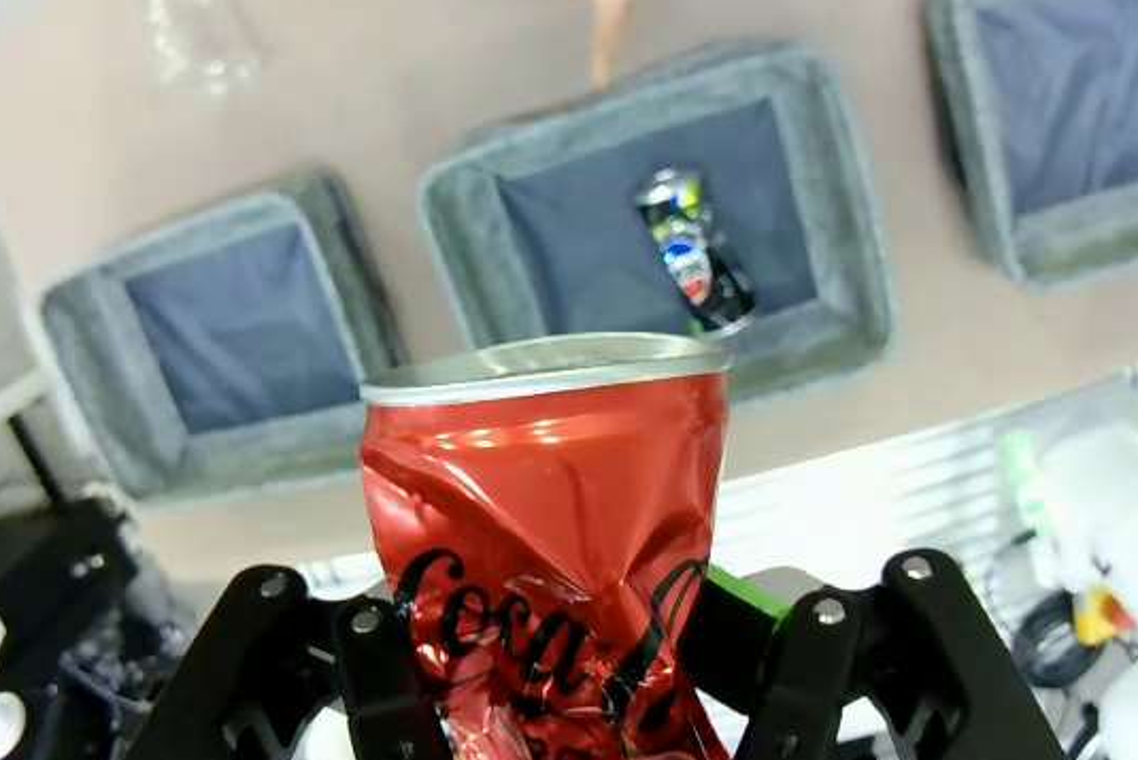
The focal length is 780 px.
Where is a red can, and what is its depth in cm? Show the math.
Pixel: (541, 473)
Opposite edges: (379, 555), (707, 555)
Size in the image = 707 - 379 = 328 px
Actual size ≈ 4.6 cm
Distance = focal length * actual size / size in the image = 780 * 4.6 / 328 = 10.9 cm
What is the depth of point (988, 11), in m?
0.462
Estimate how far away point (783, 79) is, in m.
0.499
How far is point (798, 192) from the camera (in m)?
0.532
